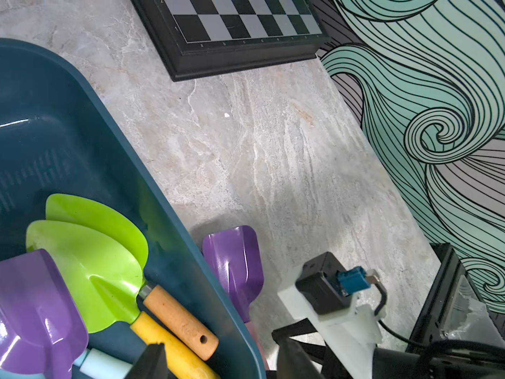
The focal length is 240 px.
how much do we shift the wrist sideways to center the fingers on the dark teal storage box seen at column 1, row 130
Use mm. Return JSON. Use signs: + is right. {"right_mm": -202}
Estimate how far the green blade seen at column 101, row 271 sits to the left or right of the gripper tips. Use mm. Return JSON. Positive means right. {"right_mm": -106}
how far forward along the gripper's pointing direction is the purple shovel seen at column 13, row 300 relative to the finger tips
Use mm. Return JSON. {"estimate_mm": 64}
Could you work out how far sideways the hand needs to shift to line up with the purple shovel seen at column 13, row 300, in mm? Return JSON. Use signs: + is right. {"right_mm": -149}
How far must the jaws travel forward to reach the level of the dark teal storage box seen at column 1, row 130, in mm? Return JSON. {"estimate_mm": 166}
